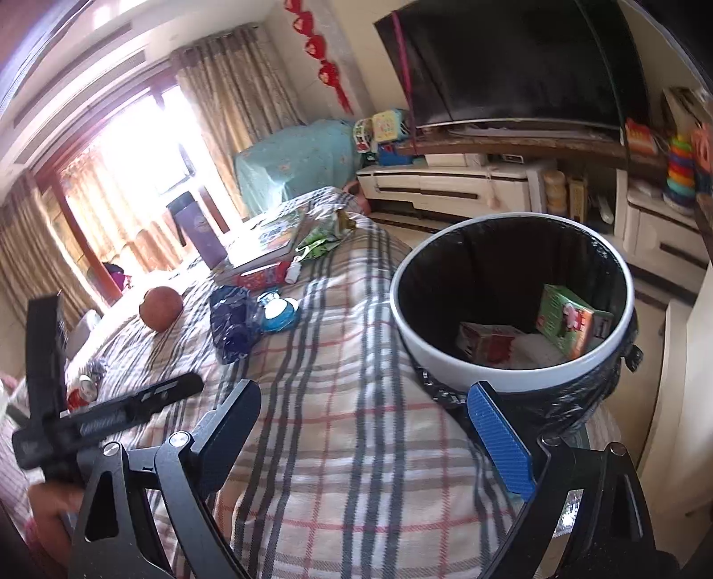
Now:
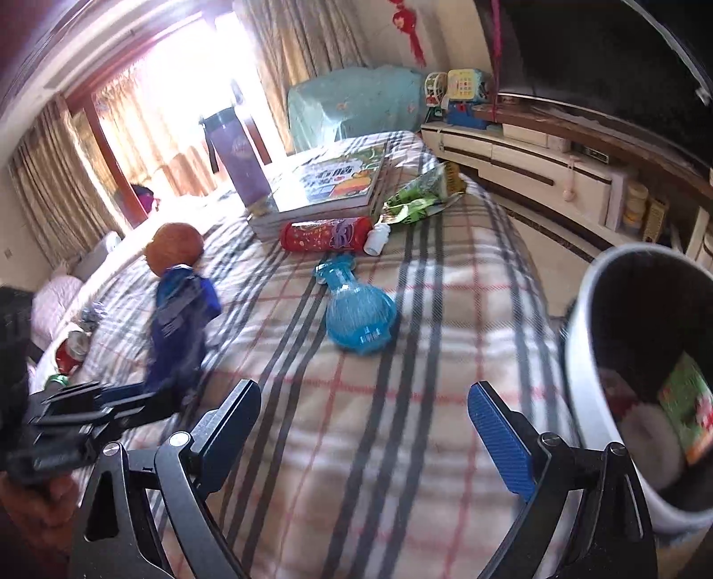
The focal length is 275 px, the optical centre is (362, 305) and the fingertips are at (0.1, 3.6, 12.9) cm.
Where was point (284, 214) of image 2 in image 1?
[236, 269]
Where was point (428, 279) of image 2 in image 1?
[319, 287]
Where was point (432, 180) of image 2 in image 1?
[330, 225]
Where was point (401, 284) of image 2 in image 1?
[304, 294]
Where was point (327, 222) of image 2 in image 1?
[262, 268]
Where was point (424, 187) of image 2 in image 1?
[325, 231]
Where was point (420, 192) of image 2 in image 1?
[322, 235]
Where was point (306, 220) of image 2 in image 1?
[250, 270]
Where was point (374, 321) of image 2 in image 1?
[282, 314]
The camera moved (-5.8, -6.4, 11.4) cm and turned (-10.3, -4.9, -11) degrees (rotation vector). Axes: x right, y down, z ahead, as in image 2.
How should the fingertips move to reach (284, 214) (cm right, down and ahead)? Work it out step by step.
Same point in image 1: (236, 269)
Lens distortion: too large to triangulate
Depth by eye ~ 30.0 cm
Right of the camera ~ -9.1 cm
Down from the camera ~ -10.7 cm
From the fingertips = (right, down, depth) - fingertips = (-9.1, -10.7, 30.0) - (0.1, 3.6, 12.9) = (-9.2, -14.3, 17.1) cm
Between the fingers? no
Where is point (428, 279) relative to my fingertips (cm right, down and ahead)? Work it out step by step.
Same point in image 1: (319, 287)
Lens distortion: small
With the camera's turn undone = (319, 287) rotated by (10.3, 4.9, 11) degrees = (351, 231)
Shift in x = 351 - 428 = -77 px
Pixels from centre = 351 - 362 = -11 px
Depth = (focal length * move right - pixels from centre * move ahead) / shift = (275 * (-5.8) - (-11) * 11.4) / (-77) = (-1595 - (-125.4)) / (-77) = -1469.6 / (-77) = 19.1 cm
Right of the camera ~ 4.8 cm
Down from the camera ~ -1.9 cm
From the fingertips = (right, down, depth) - fingertips = (4.8, -1.9, 19.1) - (0.1, 3.6, 12.9) = (4.7, -5.5, 6.2) cm
Between the fingers? no
